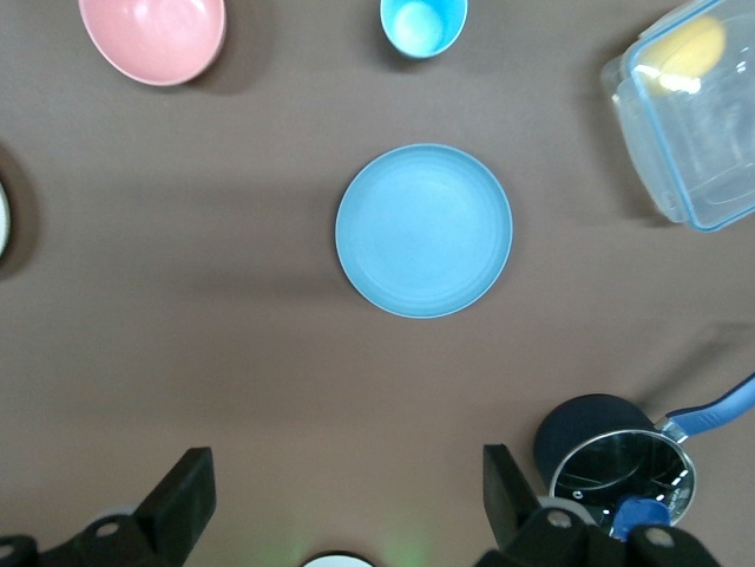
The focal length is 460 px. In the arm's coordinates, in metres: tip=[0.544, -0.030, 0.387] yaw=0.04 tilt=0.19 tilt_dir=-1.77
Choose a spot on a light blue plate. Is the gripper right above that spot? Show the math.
Light blue plate: pixel (424, 230)
Where the gripper would land: (382, 238)
Error right in the image ≈ 0.049 m
Error up in the image ≈ 0.009 m
Image right, in the arm's axes = (cos(yaw), sin(yaw)) = (cos(0.04), sin(0.04)) = (0.999, 0.040)
Image up, in the arm's axes = (-sin(yaw), cos(yaw)) = (-0.040, 0.999)
Move = error right · image right + error up · image up = 0.049 · (0.999, 0.040) + 0.009 · (-0.040, 0.999) = (0.049, 0.011) m
Goal = tip + move = (0.544, -0.030) + (0.049, 0.011) = (0.593, -0.019) m
Length of the move = √(0.049² + 0.011²) = 0.050 m
Lined up (within 0.02 m)? 0.050 ≥ 0.02, so no
